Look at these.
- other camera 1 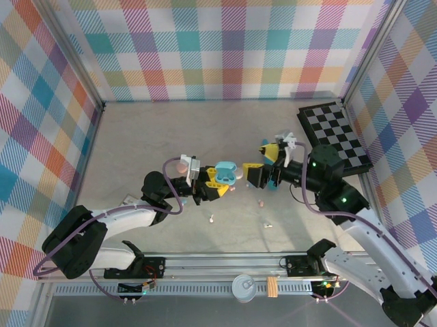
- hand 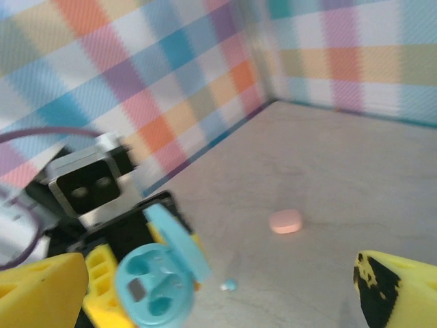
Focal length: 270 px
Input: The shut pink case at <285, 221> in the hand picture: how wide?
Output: 2.3 inches
